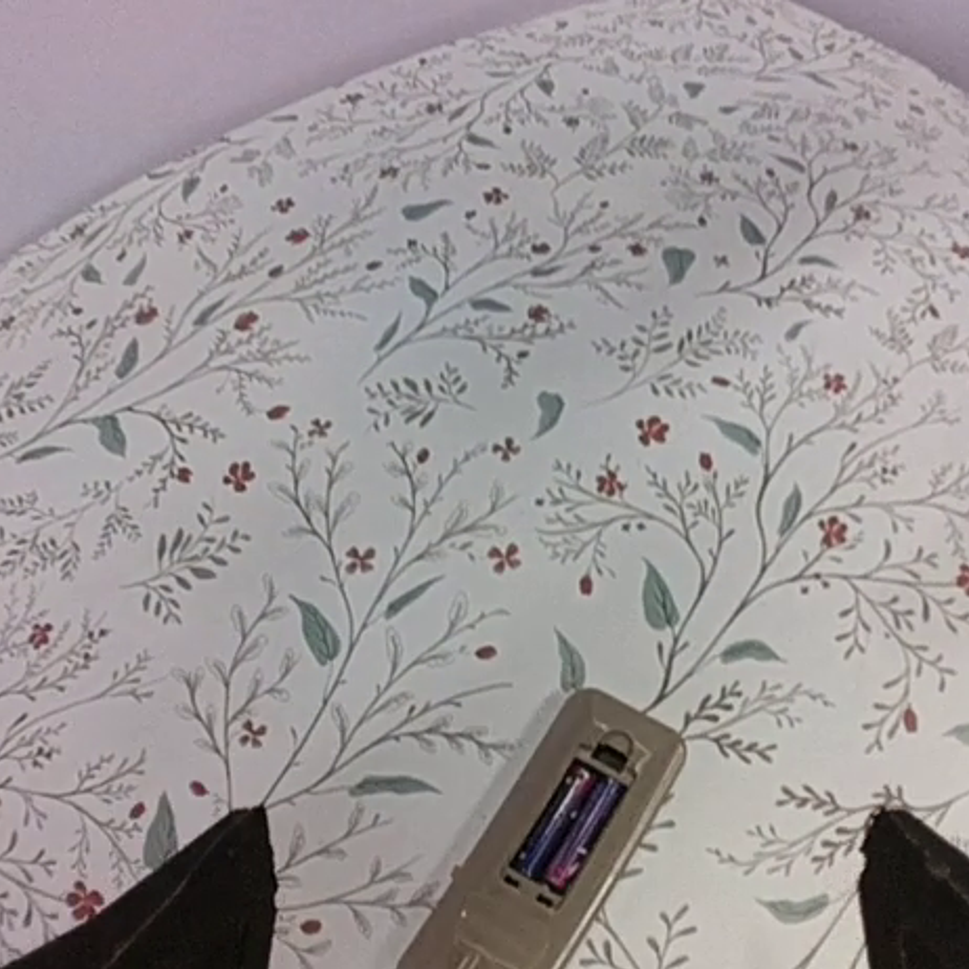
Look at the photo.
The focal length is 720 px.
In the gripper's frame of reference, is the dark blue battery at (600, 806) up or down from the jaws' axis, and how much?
Move 10.8 cm down.
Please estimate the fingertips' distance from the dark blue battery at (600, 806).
14.8 cm, roughly.
